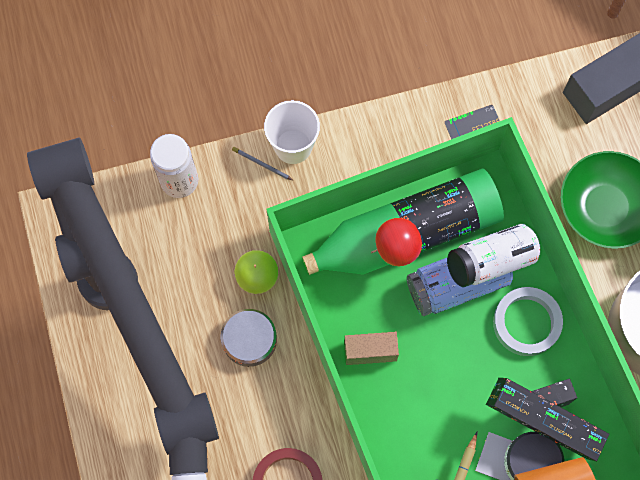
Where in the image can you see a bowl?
(604, 199)

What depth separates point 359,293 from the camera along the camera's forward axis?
1.922 meters

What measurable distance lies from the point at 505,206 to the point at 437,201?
14.6cm

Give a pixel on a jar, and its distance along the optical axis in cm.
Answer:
(493,256), 178.6 cm

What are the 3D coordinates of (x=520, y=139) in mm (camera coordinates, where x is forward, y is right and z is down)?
(1867, 303, -152)

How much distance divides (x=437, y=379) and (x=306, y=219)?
0.322 metres

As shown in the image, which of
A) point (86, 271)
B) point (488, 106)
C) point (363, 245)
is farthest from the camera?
point (488, 106)

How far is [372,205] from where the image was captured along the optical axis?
196.2 cm

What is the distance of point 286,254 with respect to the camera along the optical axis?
1.819 m

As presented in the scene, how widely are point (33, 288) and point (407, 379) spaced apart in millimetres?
1234

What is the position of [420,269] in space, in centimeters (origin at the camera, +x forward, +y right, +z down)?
(187.3, 15.3, 4.5)

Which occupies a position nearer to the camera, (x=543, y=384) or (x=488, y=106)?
(x=543, y=384)

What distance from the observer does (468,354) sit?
6.218 ft

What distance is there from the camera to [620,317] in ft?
5.960

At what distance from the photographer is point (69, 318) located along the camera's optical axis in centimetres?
191.6

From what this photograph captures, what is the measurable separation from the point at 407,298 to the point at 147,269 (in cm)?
41.0

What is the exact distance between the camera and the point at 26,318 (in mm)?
2808

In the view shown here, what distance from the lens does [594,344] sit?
6.120 ft
